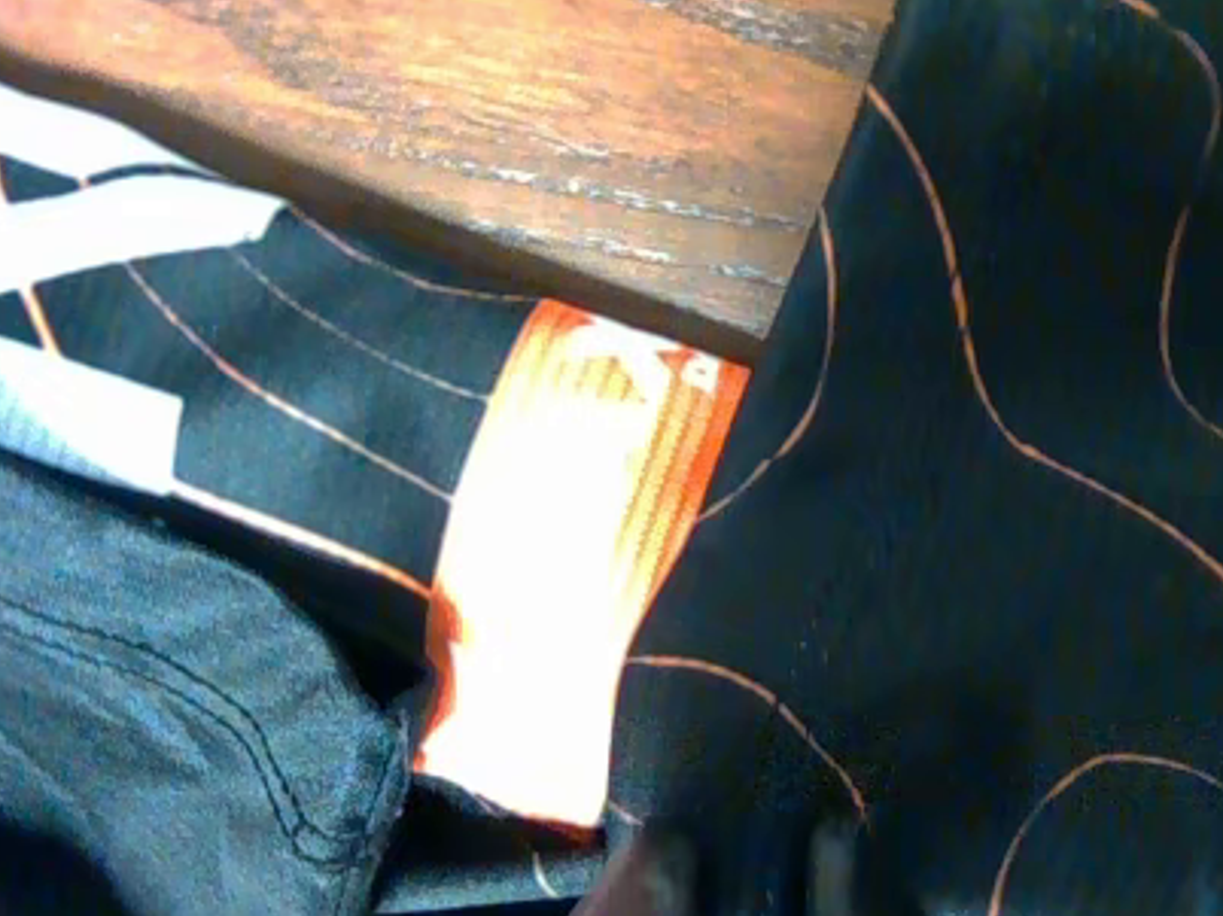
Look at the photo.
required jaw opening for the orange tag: 0.9 inches
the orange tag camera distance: 4.1 inches
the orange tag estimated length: 2.1 inches
